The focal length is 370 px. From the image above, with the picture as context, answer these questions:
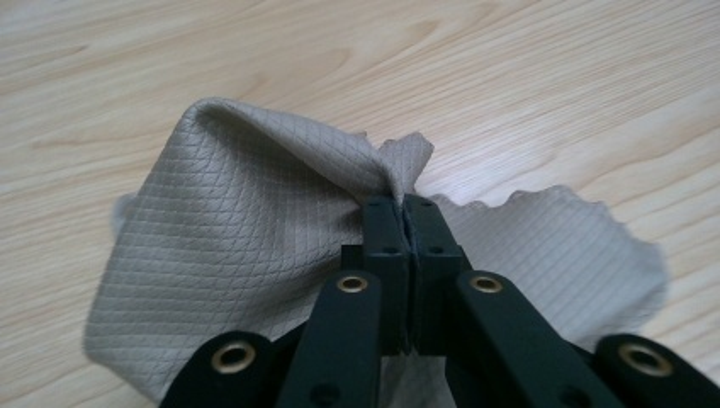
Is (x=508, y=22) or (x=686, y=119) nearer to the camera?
(x=686, y=119)

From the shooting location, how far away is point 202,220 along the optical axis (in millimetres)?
97

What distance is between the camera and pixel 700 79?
16.5cm

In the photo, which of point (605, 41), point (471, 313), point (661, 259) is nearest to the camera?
point (471, 313)

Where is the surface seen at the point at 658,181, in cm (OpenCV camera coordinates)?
(11.5, -0.9, 13.9)

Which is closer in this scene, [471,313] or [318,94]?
[471,313]

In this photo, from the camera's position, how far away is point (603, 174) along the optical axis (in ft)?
0.462

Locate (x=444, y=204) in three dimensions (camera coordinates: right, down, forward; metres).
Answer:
(0.029, 0.000, 0.126)

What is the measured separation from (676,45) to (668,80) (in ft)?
0.091

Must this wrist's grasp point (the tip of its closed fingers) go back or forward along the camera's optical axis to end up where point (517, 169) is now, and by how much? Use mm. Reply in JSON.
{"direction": "forward", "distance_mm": 30}

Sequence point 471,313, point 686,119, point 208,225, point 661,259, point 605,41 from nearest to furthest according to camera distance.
point 471,313, point 208,225, point 661,259, point 686,119, point 605,41

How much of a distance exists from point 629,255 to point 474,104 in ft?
0.277

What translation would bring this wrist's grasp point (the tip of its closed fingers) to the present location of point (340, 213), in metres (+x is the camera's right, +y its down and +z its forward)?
(-0.017, -0.003, 0.008)

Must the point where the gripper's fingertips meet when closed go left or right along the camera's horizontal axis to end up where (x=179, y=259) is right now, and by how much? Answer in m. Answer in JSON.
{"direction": "left", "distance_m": 0.058}

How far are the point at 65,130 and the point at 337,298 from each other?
156mm

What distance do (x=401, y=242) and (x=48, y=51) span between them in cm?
20.6

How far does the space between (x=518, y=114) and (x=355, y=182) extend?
0.088m

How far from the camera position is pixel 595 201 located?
0.442ft

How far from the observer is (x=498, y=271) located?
0.326 ft

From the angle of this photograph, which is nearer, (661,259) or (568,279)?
(568,279)

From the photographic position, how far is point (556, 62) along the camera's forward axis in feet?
0.565

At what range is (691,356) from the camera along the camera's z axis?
10.8cm

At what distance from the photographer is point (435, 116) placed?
156 mm

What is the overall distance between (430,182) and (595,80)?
100 millimetres

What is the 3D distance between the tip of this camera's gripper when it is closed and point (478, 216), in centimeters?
2.7

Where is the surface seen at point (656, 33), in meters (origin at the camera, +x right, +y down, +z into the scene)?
(0.148, -0.085, 0.182)

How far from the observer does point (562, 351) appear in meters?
0.054
